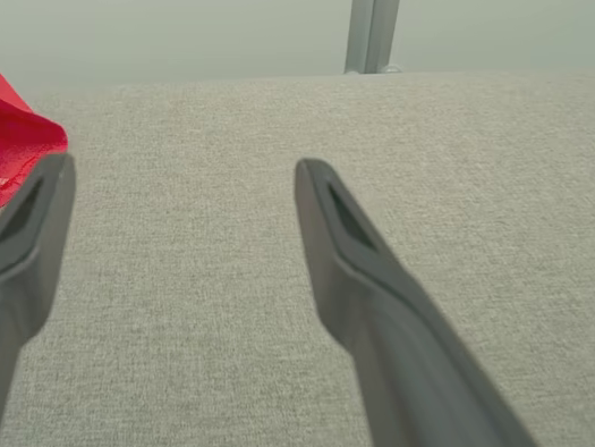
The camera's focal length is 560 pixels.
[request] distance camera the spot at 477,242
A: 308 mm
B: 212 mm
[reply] A
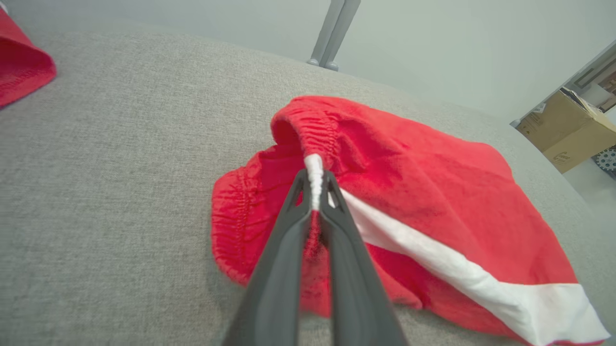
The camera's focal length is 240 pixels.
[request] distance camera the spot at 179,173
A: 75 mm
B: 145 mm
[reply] B
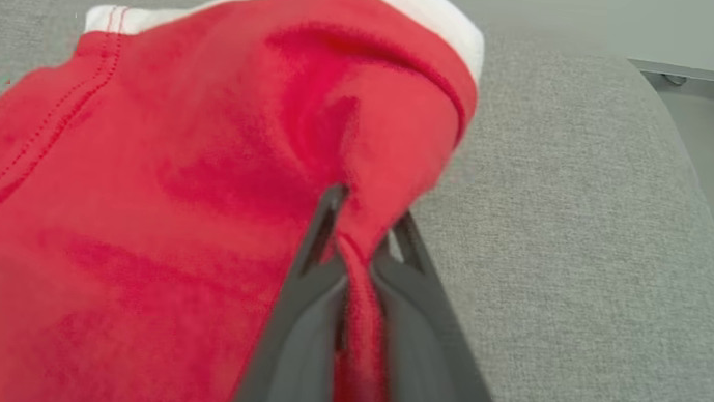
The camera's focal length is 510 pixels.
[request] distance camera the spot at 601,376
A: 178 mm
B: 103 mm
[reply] A
